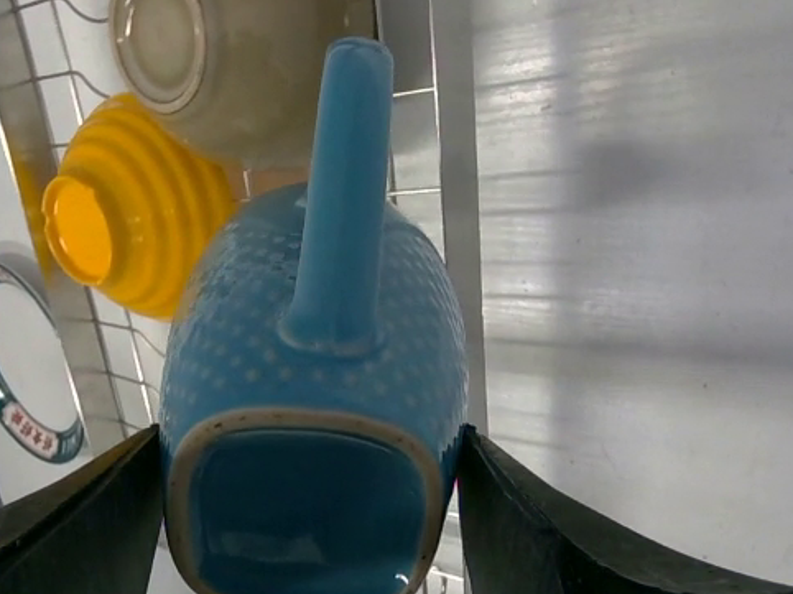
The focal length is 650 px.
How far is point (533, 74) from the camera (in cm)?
26.3
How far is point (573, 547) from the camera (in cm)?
8.1
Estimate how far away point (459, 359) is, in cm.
13.5
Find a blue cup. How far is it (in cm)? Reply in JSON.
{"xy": [315, 389], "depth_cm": 11.0}
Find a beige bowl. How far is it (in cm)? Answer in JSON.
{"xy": [219, 51], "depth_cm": 22.6}
